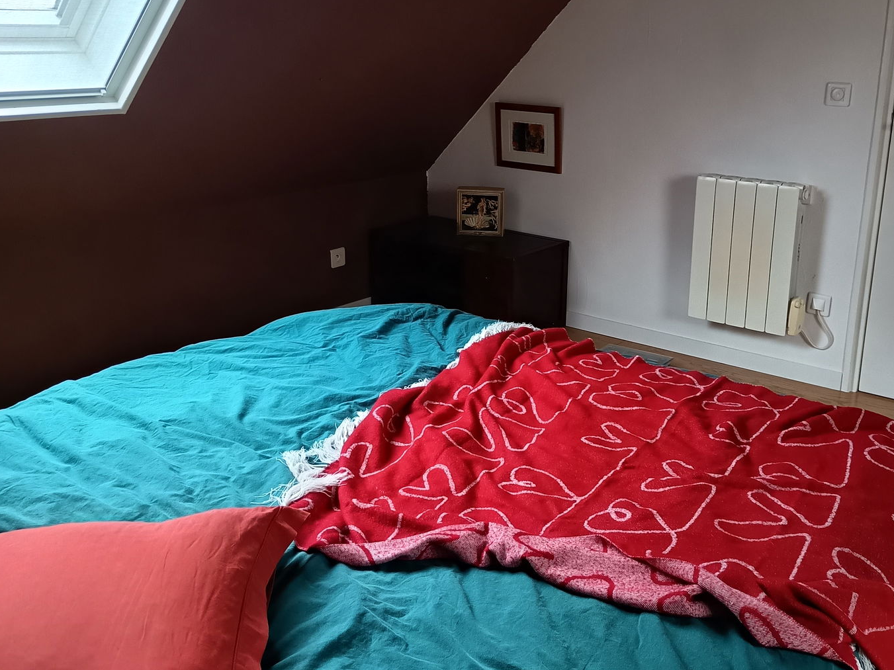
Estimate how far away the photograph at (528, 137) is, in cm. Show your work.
Opposite edges: (532, 104), (532, 171)
True span ≈ 30.2 cm
Apparent span = 171 - 104 = 67 px
Focal length ≈ 980 px
Depth = focal length · true span / apparent span = 980 · 30.2 / 67 = 441.7 cm
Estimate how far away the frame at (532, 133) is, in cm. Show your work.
Opposite edges: (533, 104), (533, 171)
True span ≈ 30.3 cm
Apparent span = 171 - 104 = 67 px
Depth = focal length · true span / apparent span = 980 · 30.3 / 67 = 443.2 cm
